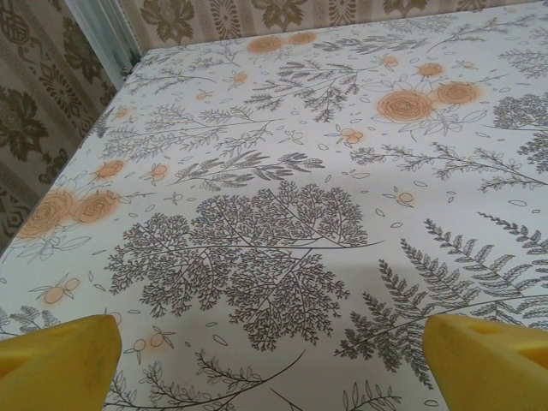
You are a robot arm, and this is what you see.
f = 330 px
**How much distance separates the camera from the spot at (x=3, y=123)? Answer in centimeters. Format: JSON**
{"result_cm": 30.2}

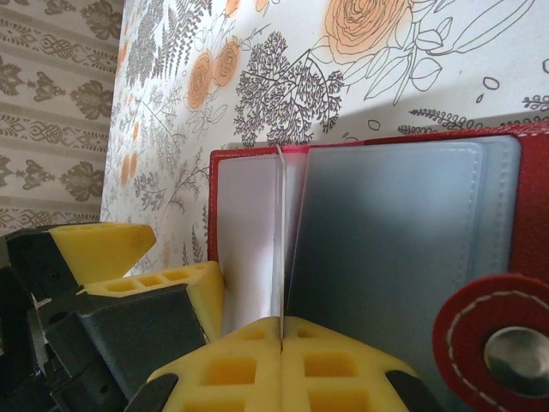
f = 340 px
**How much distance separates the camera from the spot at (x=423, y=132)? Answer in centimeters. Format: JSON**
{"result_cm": 9.4}

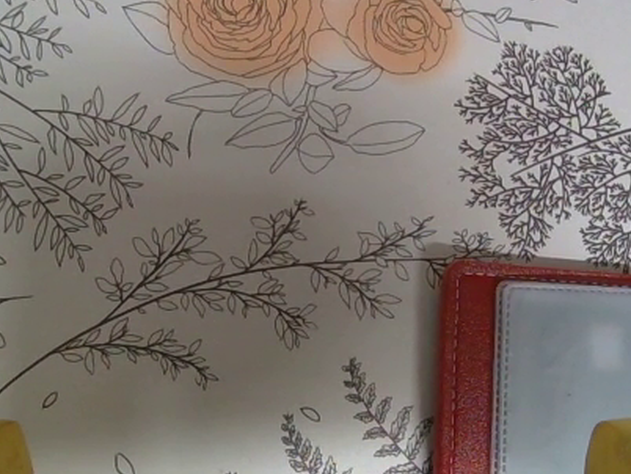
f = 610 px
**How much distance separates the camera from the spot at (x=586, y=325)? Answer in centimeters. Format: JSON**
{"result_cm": 15.2}

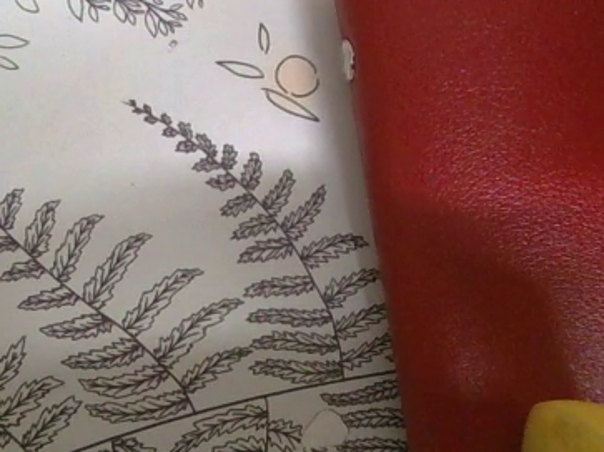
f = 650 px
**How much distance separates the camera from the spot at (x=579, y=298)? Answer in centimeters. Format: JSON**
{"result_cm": 10.0}

